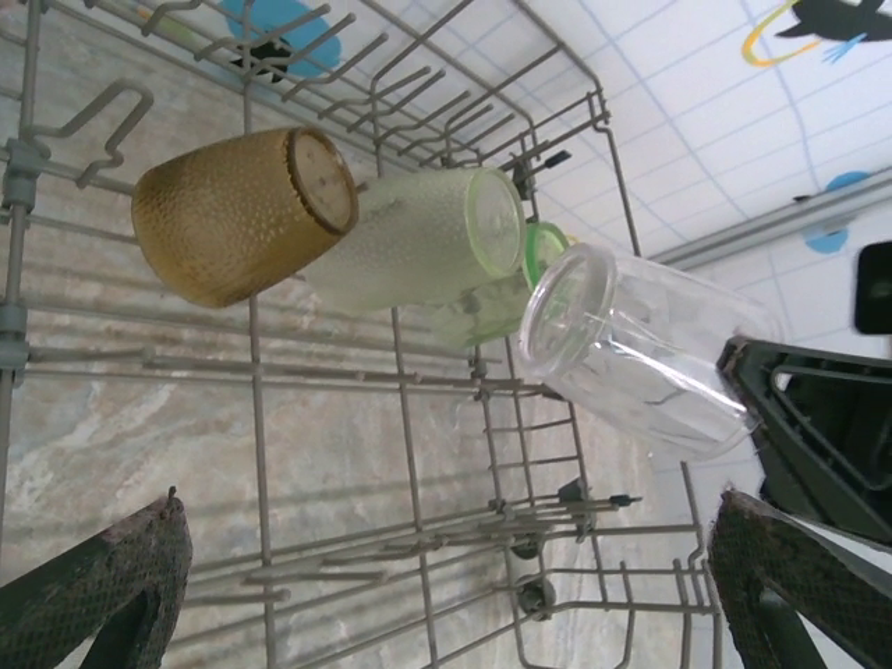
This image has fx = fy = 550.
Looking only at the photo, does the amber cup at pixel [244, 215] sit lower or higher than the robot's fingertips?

higher

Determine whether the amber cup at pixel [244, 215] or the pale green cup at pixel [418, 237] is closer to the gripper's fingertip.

amber cup

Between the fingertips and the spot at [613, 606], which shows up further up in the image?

the fingertips

